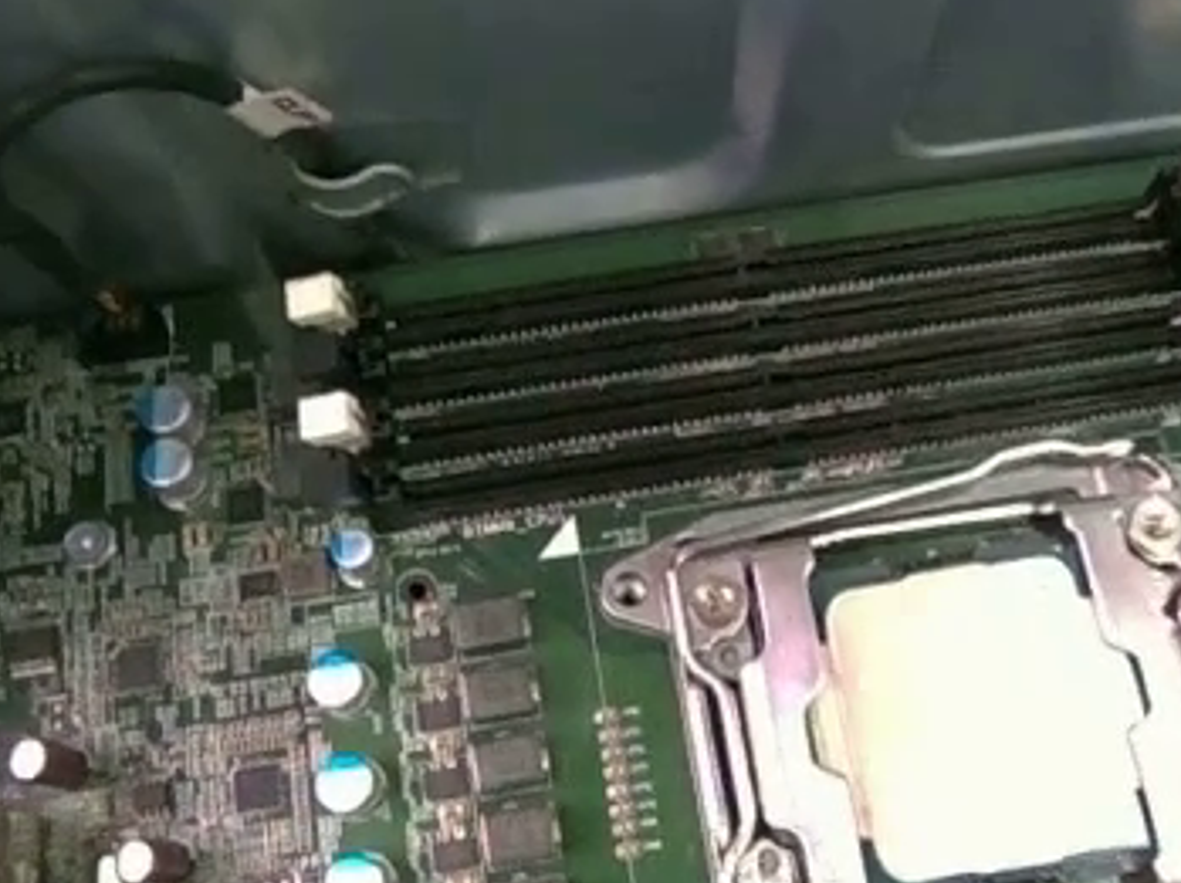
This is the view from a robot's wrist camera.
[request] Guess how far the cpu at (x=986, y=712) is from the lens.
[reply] 0.195 m
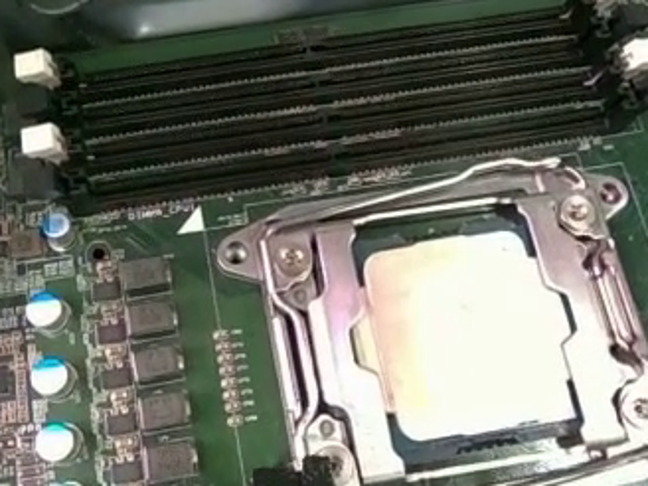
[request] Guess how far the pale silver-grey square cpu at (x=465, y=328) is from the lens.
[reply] 0.174 m
